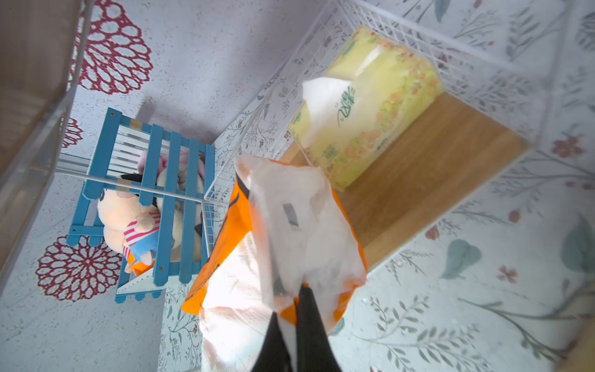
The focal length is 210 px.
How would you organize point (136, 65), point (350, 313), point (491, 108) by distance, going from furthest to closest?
point (136, 65) → point (350, 313) → point (491, 108)

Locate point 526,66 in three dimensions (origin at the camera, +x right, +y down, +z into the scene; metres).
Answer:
(0.180, -0.084, 0.161)

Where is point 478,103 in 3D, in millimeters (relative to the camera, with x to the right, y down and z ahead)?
(157, -63, 177)

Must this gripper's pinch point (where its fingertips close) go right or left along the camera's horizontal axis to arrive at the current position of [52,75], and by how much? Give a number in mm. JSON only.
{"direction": "left", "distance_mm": 176}

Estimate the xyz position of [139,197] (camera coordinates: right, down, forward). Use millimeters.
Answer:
(-306, 27, 408)

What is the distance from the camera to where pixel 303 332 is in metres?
0.07

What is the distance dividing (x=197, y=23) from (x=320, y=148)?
336 mm

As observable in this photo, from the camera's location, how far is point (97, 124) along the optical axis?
0.50 metres

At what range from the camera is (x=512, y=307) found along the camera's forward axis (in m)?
0.14

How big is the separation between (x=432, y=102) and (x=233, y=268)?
0.672ft

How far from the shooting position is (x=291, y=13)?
366mm

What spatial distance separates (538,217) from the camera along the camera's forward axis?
0.14m

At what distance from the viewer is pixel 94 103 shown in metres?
0.46

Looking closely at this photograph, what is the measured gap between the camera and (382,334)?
189 millimetres

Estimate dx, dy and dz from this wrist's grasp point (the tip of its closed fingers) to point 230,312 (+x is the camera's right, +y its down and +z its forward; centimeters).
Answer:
(-4.1, 2.6, 3.6)

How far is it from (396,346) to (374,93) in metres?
0.20

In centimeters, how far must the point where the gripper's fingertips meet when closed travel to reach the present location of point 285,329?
2.6

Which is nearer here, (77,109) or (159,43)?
(159,43)

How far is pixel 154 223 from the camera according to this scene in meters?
0.41

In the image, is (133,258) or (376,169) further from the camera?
(133,258)

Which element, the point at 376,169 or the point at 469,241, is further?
the point at 376,169

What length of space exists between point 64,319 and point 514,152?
0.84 meters

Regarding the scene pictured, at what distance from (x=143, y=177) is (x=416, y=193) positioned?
0.45m

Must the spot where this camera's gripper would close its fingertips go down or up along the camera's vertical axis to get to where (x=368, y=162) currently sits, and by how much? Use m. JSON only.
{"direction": "up", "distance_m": 0.069}

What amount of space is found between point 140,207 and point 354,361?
17.13 inches

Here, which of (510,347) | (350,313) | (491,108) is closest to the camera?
(510,347)

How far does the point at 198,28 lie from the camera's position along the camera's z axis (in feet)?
1.20
